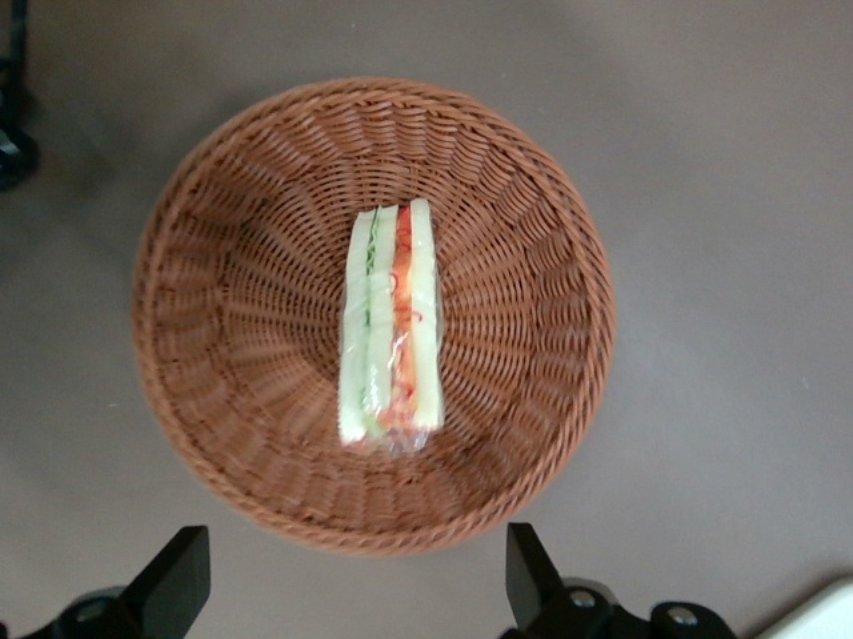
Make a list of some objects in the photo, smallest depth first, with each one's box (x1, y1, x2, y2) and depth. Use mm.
1. wrapped sandwich: [339, 198, 444, 451]; 270 mm
2. brown wicker basket: [133, 77, 614, 554]; 331 mm

